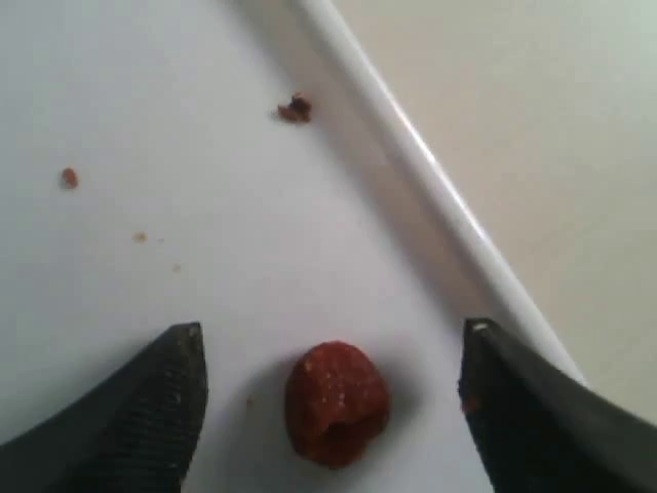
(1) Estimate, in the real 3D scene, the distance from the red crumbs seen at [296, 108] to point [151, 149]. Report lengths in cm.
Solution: 3.8 centimeters
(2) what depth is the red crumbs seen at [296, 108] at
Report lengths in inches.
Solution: 5.1 inches
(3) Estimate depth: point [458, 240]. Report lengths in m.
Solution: 0.133 meters
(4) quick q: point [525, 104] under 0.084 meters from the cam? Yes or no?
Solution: no
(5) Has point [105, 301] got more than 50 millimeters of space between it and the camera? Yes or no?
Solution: yes
